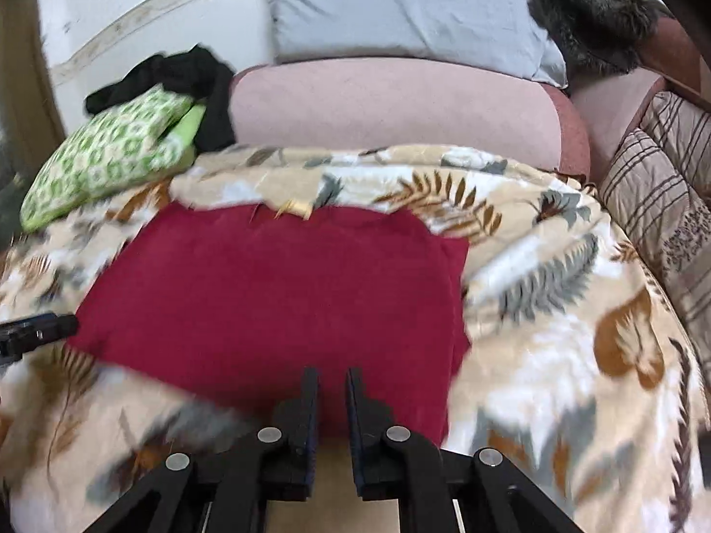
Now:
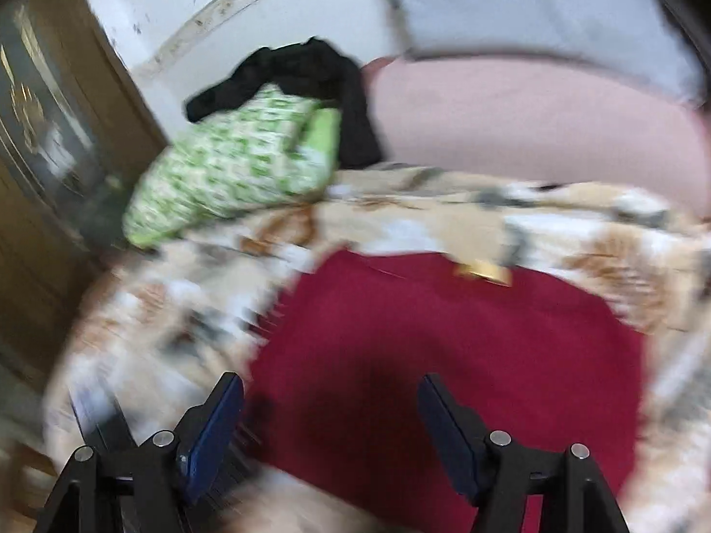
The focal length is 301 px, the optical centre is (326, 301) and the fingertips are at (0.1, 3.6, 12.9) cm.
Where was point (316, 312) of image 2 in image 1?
[149, 251]
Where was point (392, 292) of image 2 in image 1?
[211, 229]
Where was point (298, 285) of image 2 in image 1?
[138, 234]
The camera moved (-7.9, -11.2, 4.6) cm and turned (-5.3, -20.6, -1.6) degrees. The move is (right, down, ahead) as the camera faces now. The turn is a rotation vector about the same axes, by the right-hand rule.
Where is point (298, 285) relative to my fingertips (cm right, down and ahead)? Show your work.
Match in image 1: (138, 234)
Lens distortion: too large to triangulate
Depth by eye ≈ 36.8 cm
Right of the camera = (x − centre x) × depth / focal length = (298 − 326) × 36.8 / 301 = -3.4 cm
Down from the camera = (y − centre y) × depth / focal length = (285 − 301) × 36.8 / 301 = -2.0 cm
Offset = (right, down, depth) − fingertips = (-3.4, -2.0, 36.8) − (0.1, 3.6, 12.9) = (-3.5, -5.6, 23.9) cm
Between the fingers? no
